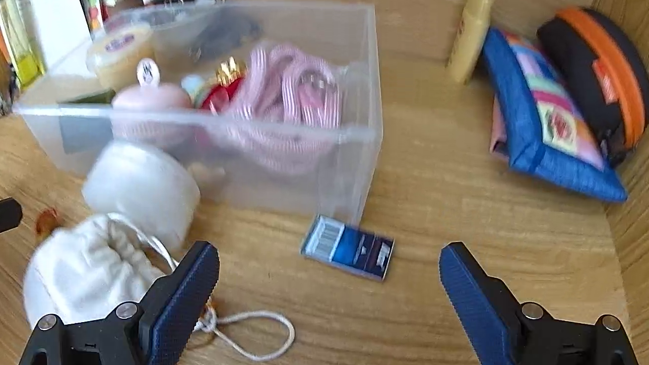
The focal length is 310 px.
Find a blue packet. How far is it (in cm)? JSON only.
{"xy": [348, 248], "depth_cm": 16.6}
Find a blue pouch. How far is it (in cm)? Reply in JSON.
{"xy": [544, 127], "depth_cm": 17.2}
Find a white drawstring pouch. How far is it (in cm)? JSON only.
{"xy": [86, 274], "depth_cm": 10.2}
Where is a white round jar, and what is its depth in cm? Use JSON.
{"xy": [141, 183], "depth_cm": 13.2}
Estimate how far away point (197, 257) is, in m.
0.093
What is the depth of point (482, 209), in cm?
19.7
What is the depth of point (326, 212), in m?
0.175
